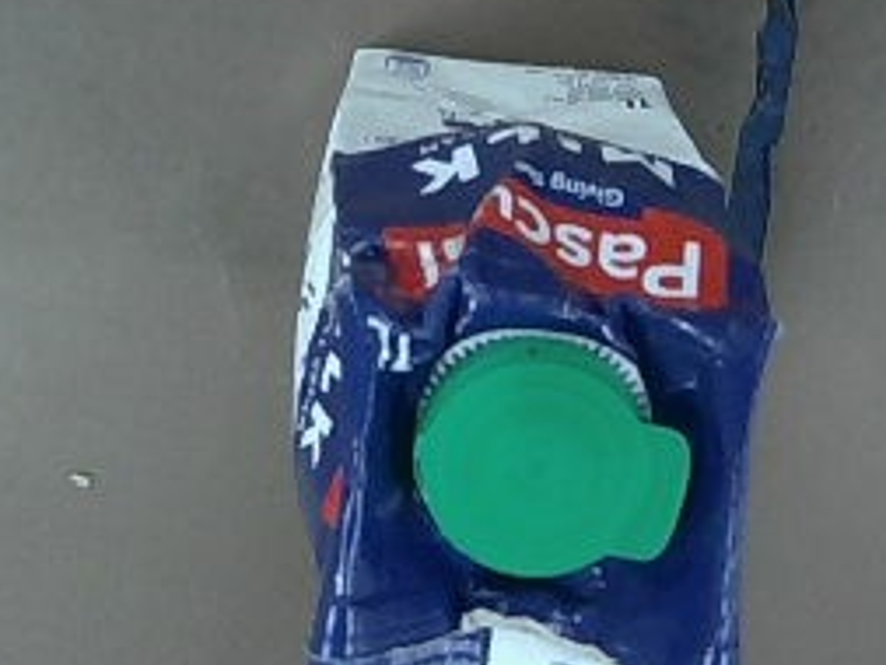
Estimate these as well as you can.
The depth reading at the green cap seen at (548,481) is 21.1 cm.
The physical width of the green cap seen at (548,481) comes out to 3.5 cm.
